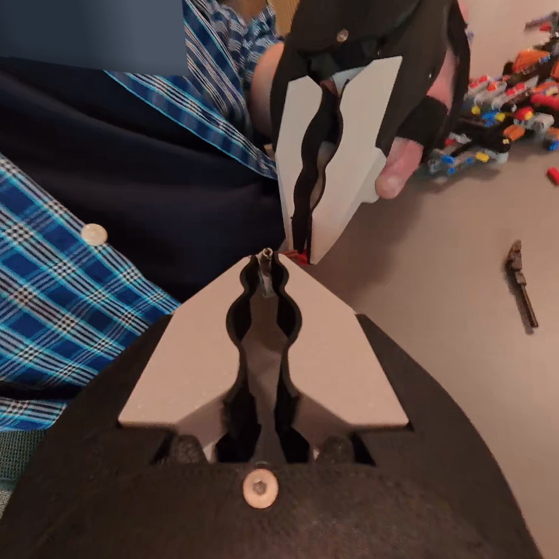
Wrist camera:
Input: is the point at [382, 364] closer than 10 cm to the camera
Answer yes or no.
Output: Yes.
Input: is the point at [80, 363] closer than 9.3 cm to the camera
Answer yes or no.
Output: No.
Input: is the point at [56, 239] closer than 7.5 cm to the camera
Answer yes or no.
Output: No.
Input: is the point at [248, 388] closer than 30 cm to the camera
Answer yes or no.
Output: Yes.
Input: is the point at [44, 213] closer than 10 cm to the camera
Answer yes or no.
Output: No.
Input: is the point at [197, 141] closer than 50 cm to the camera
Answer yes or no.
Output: Yes.
